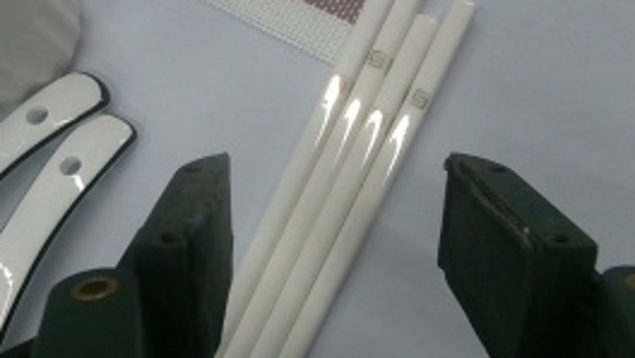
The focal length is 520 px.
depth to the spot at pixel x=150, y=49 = 163 mm
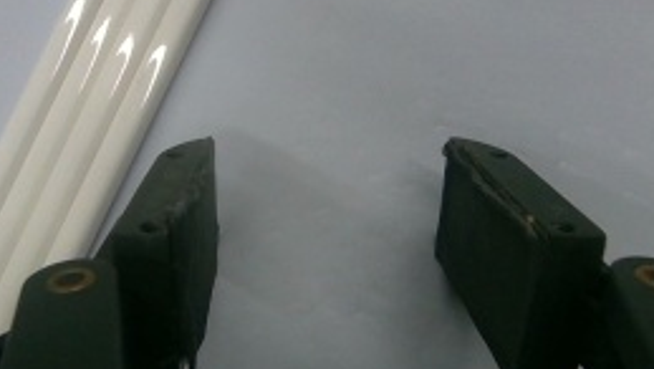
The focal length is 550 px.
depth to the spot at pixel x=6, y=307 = 102 mm
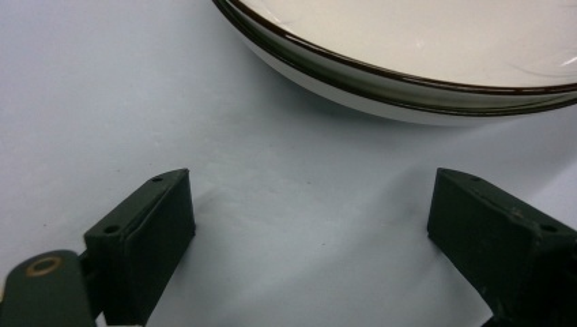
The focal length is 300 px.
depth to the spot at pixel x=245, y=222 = 101 mm
